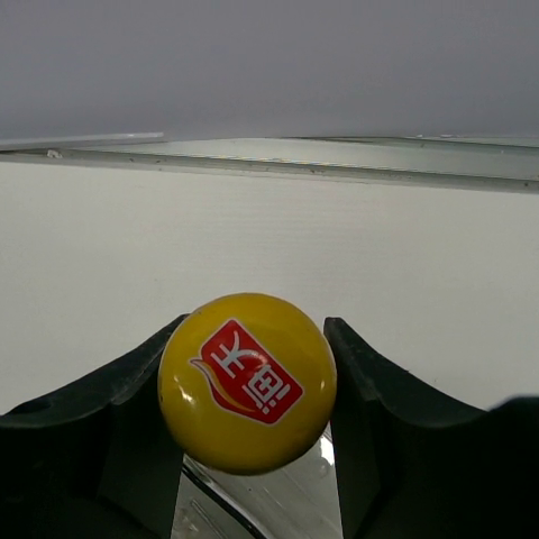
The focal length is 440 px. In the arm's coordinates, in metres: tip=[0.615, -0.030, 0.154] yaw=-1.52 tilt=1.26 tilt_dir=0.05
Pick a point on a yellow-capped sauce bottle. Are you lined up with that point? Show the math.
Yellow-capped sauce bottle: at (247, 382)
Going straight down, the gripper lands at: (267, 380)
Offset right in the picture ≈ 0.000 m
Offset up in the picture ≈ -0.027 m
Picture right, in the arm's axes = (cos(yaw), sin(yaw)) = (cos(-1.52), sin(-1.52)) = (0.051, -0.999)
Picture up, in the arm's axes = (-sin(yaw), cos(yaw)) = (0.999, 0.051)
Move = offset right · picture right + offset up · picture up = 0.000 · (0.051, -0.999) + (-0.027) · (0.999, 0.051) = (-0.027, -0.001) m
Target = tip + move = (0.615, -0.030) + (-0.027, -0.001) = (0.588, -0.031) m
Length of the move = √((-0.027)² + (-0.001)²) = 0.027 m
Lined up (within 0.02 m)? 0.027 ≥ 0.02, so no
